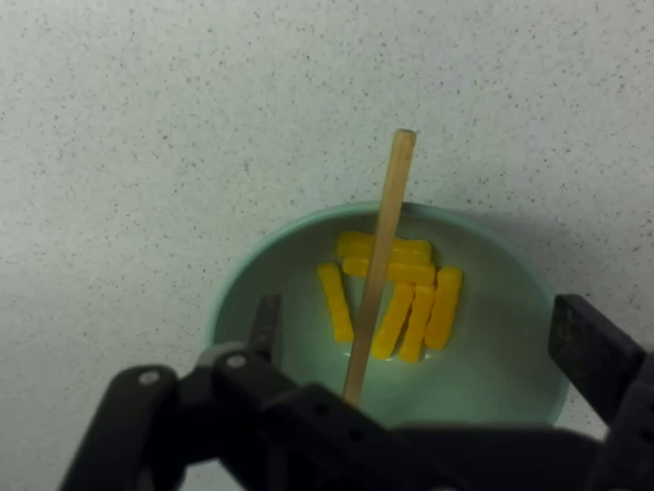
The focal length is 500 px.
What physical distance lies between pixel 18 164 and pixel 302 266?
0.182 metres

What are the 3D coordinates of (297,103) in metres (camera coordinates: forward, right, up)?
(0.267, -0.016, 0.076)

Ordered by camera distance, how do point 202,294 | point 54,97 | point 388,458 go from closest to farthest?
point 388,458 → point 54,97 → point 202,294

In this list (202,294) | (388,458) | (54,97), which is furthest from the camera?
(202,294)

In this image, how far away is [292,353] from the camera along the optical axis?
29.0 centimetres

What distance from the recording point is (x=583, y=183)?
0.888 feet

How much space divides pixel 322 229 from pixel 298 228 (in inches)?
1.37

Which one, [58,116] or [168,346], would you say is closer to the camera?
[58,116]

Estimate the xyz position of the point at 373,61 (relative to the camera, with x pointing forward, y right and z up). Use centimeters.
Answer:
(25.6, 2.4, 9.4)

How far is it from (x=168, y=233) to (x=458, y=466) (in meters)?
0.255

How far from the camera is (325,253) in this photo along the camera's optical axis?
0.905 feet

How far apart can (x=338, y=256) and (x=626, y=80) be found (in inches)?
6.64

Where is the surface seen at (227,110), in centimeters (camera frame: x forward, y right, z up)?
(27.2, -5.4, 7.4)

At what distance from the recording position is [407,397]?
0.291 metres

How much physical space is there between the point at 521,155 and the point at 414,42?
8.2 centimetres

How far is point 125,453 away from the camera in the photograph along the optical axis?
0.086 metres

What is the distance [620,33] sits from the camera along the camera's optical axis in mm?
241

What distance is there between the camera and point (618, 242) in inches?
11.06

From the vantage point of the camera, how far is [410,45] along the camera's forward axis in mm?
251

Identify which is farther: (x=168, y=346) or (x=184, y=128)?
(x=168, y=346)

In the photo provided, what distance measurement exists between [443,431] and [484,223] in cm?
20.5

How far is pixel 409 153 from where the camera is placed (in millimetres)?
175

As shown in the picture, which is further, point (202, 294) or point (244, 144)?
point (202, 294)
